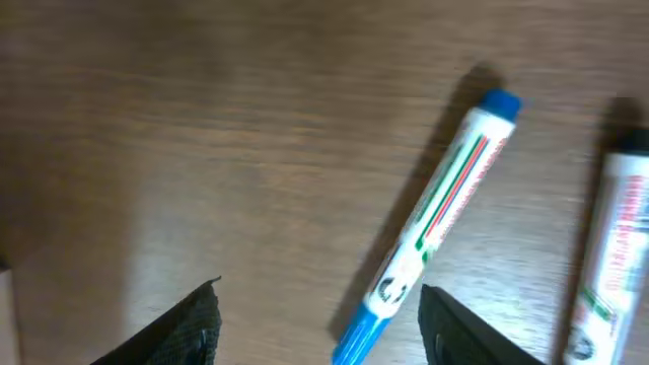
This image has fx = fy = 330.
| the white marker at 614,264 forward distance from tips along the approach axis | 27 millimeters |
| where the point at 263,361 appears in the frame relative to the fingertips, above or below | below |
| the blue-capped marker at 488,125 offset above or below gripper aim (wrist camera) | up: 41 millimeters |
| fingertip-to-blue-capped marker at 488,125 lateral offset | right: 59 millimeters |
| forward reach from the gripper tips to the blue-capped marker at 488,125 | 43 millimeters |
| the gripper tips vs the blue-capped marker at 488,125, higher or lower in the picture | lower |
